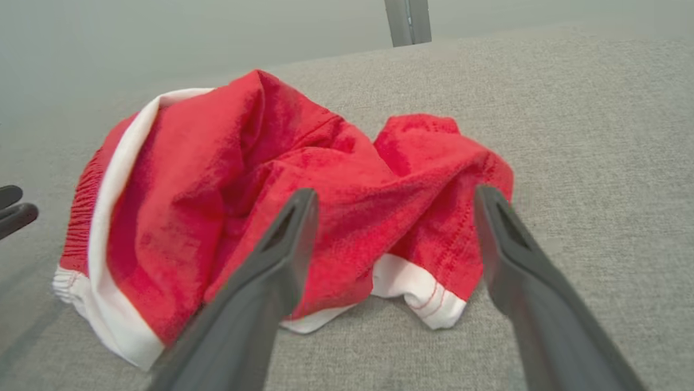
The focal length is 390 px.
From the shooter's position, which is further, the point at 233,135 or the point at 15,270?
the point at 15,270

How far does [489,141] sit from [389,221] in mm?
112

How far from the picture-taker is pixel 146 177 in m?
0.194

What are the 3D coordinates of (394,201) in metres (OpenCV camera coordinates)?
(0.021, 0.003, 0.165)

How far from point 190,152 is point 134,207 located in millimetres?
41

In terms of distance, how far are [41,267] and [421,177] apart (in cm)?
25.4

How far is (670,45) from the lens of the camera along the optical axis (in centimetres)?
28.0

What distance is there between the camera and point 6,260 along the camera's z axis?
282mm

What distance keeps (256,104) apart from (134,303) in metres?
0.105

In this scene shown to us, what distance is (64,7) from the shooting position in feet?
2.464

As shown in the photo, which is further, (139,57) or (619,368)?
(139,57)

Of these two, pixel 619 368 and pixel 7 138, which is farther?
pixel 7 138

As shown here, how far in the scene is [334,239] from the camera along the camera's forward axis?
0.168 meters

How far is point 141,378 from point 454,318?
5.71 inches

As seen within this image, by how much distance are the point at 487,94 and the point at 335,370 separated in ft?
0.700

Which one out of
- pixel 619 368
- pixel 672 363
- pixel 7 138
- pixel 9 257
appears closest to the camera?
pixel 619 368

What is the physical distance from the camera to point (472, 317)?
0.167 m

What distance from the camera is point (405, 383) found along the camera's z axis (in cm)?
15.9

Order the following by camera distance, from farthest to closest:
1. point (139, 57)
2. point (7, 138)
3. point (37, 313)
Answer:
1. point (139, 57)
2. point (7, 138)
3. point (37, 313)

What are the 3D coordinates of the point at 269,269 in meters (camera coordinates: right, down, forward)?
(-0.015, 0.015, 0.083)

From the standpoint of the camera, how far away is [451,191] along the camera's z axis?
0.173m

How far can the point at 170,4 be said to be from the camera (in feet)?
2.351

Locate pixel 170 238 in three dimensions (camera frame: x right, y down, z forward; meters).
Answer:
(-0.077, 0.019, 0.183)
